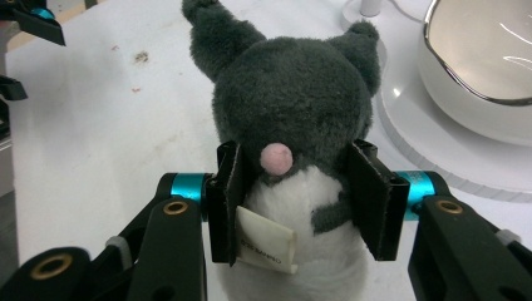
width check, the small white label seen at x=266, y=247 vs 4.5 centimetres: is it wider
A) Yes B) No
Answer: B)
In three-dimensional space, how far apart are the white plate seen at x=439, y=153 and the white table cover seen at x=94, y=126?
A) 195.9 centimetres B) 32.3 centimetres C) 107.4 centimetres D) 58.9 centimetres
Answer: B)
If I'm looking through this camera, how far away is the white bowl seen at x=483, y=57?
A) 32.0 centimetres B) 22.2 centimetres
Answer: B)
